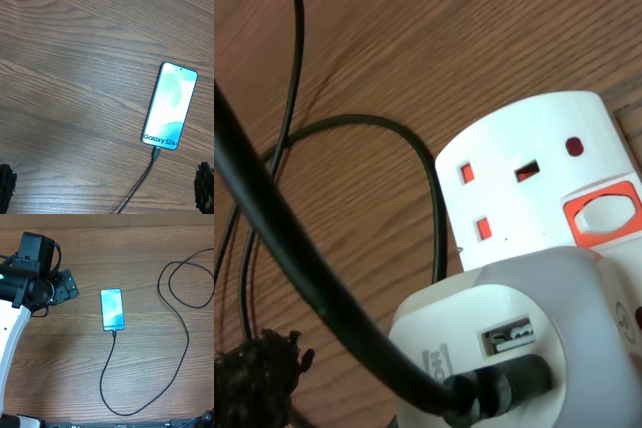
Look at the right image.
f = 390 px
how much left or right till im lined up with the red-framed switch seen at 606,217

3.5 centimeters right, roughly.

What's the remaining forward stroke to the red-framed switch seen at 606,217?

Around 3.1 centimeters to go.

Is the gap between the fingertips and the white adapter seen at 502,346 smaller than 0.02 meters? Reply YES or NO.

YES

